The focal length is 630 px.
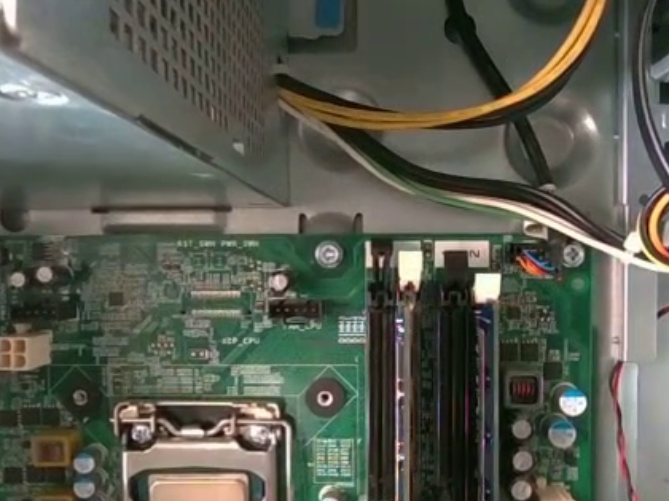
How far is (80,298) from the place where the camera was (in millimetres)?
195

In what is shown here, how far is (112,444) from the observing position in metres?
0.19

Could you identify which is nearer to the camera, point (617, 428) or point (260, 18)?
point (260, 18)

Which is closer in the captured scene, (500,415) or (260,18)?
(260,18)

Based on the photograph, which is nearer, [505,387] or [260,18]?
[260,18]

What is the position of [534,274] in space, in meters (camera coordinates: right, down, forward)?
(0.059, 0.007, 0.185)

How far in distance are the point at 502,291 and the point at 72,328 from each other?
0.13 meters

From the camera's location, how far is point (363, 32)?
0.658 ft

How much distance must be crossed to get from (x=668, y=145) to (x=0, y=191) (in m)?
0.18

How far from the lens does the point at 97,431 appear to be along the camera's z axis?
0.631 feet

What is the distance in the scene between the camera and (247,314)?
0.627 feet

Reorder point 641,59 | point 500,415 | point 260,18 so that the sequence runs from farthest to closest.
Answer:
point 500,415
point 260,18
point 641,59

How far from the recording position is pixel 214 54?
0.11m

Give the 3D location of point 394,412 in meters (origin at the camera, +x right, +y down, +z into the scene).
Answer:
(0.017, 0.045, 0.172)

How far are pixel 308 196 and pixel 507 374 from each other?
8.1 cm

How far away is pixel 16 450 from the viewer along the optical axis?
0.639ft

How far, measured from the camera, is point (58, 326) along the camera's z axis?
19.5cm

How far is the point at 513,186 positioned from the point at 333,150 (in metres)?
0.06

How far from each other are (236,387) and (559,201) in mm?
110

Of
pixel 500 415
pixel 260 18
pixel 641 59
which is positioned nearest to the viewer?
pixel 641 59

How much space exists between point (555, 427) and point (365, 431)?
5.5cm

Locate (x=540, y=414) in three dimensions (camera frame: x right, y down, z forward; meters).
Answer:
(0.060, 0.048, 0.178)

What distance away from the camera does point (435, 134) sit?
0.19m
